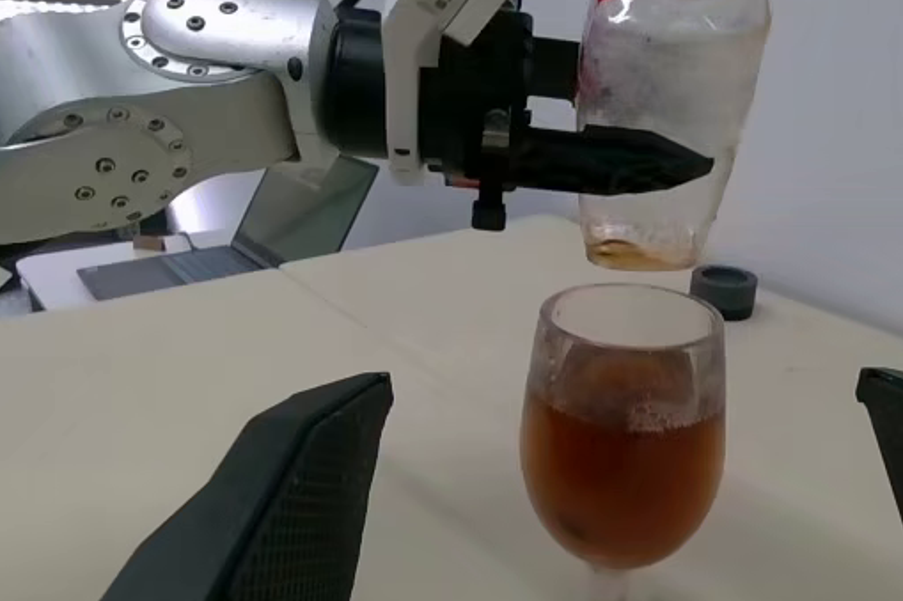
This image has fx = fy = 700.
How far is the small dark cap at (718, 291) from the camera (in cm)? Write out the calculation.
Real size ≈ 5.9 cm
Edge pixels: (689, 287), (754, 296)
Apparent size = √((754 − 689)² + (296 − 287)²) = 66 px
Distance from the camera = focal length × real size ÷ apparent size = 700 × 5.9 ÷ 66 = 62.6 cm
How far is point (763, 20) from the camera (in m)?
0.224
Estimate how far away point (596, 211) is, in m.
0.267
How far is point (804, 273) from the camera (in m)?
0.688
